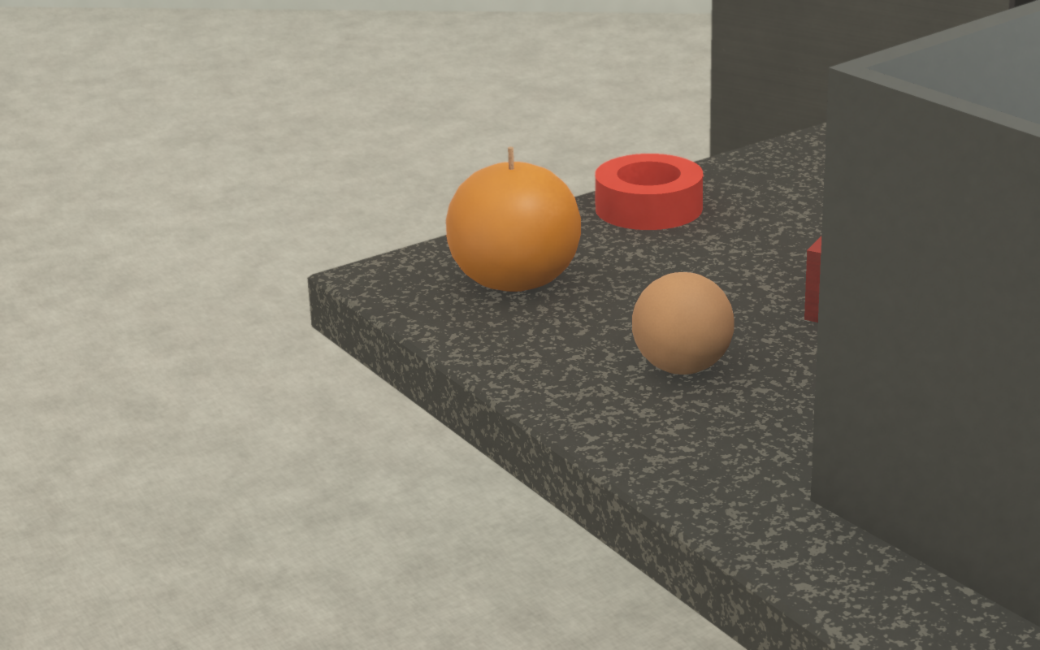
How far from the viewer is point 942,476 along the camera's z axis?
0.670m

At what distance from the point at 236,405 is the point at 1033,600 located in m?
2.023

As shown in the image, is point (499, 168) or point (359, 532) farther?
point (359, 532)

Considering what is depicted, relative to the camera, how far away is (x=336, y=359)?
106.69 inches

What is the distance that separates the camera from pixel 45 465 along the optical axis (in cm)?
247.4

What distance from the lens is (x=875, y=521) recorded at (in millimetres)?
704

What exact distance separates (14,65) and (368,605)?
82.27 inches

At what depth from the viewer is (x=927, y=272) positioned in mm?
646

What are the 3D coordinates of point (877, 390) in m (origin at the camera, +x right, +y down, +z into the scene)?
(0.125, 0.023, 0.683)

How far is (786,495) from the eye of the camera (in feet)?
2.407

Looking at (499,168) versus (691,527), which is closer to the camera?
(691,527)

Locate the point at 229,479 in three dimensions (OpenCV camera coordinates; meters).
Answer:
(-0.362, 0.193, 2.428)

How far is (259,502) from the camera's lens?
237.7 cm

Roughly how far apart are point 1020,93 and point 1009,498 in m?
0.157

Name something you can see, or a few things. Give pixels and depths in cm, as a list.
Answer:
- ball (682, 322): 79.6 cm

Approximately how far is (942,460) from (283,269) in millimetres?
2375

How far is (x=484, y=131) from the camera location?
3.487m

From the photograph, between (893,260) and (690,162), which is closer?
(893,260)
